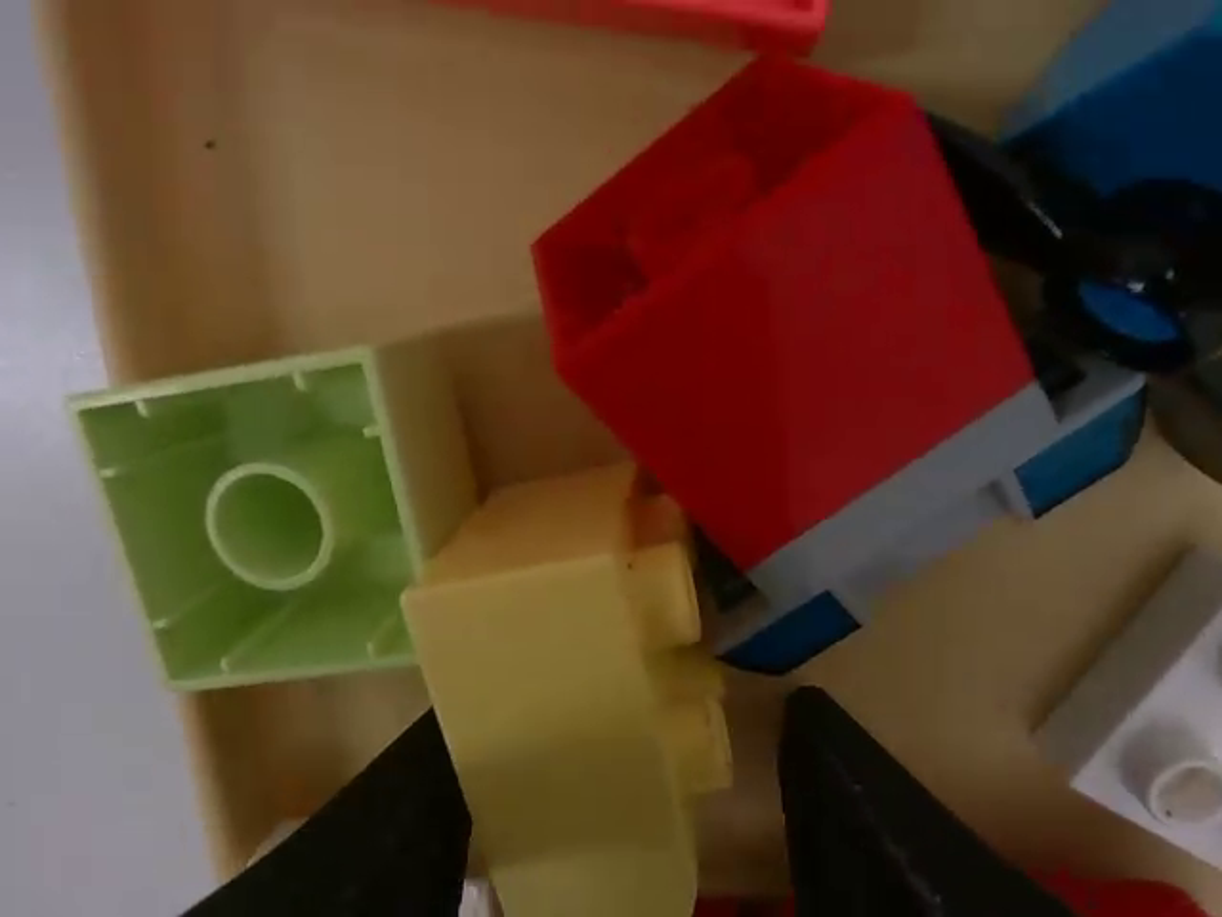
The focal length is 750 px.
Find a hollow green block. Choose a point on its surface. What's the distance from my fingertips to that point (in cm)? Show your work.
Where the fingertips would meet: pixel (631, 736), depth ≈ 9.5 cm
Hollow green block: pixel (270, 528), depth ≈ 8.1 cm
Forward = object depth - fingertip depth = 8.1 - 9.5 = -1.4 cm
Right of the fingertips ≈ -4.0 cm
Down from the fingertips ≈ -2.8 cm
Total distance = sqrt(forward^2 + right^2 + down^2) = sqrt((-1.4)^2 + (-4.0)^2 + (-2.8)^2) = 5.1 cm
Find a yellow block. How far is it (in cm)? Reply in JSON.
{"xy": [552, 707], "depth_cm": 6.7}
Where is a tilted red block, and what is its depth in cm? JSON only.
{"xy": [821, 323], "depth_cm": 5.9}
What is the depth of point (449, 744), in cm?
6.9
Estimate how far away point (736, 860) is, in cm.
10.7
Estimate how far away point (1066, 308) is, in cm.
6.4
